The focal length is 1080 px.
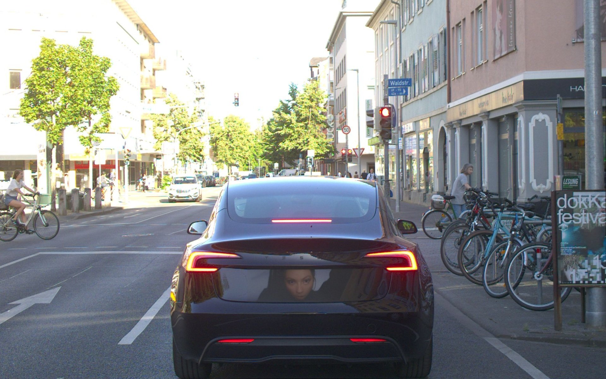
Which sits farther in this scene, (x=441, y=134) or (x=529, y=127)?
(x=441, y=134)

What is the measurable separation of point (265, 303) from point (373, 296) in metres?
0.69

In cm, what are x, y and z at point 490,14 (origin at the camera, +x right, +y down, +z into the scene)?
(620, -556, 3536)

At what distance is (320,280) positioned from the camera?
6928 mm

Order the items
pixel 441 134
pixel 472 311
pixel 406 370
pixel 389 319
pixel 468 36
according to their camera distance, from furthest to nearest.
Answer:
pixel 441 134
pixel 468 36
pixel 472 311
pixel 406 370
pixel 389 319

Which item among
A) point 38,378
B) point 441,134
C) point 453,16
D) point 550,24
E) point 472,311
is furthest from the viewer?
point 441,134

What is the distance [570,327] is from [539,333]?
286mm

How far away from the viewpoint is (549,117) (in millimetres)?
28268

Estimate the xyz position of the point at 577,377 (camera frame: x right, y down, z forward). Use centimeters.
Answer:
(201, 138, 788)

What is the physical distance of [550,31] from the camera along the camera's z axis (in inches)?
1115

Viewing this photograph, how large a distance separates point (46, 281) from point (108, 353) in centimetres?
650

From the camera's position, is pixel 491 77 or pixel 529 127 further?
pixel 491 77

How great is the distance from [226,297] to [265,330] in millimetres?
339

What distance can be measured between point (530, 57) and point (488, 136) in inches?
292

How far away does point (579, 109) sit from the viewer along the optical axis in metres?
28.3

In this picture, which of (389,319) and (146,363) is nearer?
(389,319)

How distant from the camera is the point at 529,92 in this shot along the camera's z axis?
28890mm

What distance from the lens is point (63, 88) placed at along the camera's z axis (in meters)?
45.3

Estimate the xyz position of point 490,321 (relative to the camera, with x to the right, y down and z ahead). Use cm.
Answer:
(189, 135, 1079)

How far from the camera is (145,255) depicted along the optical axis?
1930 centimetres

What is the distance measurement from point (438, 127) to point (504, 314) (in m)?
35.6

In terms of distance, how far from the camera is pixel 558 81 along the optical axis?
28159 millimetres

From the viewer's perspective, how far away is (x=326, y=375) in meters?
7.78
